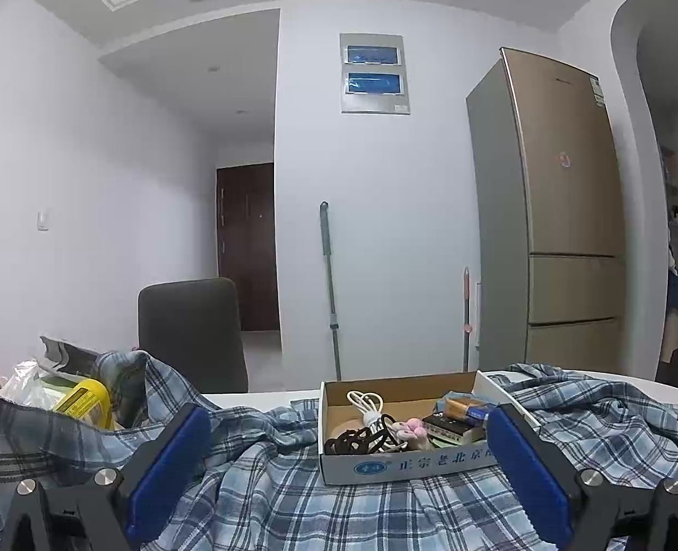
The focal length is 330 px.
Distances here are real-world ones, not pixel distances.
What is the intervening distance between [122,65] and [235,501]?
8.701 feet

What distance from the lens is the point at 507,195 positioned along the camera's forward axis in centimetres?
116.5

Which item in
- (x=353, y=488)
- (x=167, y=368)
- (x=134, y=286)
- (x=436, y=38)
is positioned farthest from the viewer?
(x=134, y=286)

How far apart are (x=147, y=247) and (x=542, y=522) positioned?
2896 mm

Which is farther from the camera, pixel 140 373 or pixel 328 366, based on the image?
pixel 328 366

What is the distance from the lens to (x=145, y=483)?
2.37 inches

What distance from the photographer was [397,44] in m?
1.448

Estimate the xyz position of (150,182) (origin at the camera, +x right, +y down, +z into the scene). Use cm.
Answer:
(-159.6, -82.6, 243.6)

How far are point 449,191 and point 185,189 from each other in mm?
2771

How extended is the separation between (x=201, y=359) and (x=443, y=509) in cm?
100.8

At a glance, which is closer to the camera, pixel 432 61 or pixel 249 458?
pixel 249 458

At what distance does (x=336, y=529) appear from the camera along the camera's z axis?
0.222 meters

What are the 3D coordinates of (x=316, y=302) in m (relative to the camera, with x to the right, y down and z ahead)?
(-0.104, 0.121, 1.522)

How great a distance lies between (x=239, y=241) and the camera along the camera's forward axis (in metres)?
4.147

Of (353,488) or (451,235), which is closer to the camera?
(353,488)

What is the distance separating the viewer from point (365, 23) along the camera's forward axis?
1.442m

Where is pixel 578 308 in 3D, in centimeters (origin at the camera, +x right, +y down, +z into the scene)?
(90.0, 10.2, 101.9)

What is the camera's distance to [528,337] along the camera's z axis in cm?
104.1

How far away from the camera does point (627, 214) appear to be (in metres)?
1.105

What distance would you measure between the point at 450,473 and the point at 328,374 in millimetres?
1285

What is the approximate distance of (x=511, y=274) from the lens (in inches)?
46.51

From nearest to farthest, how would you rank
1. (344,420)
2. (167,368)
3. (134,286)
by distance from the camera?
(167,368), (344,420), (134,286)

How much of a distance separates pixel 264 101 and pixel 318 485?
3.251 meters
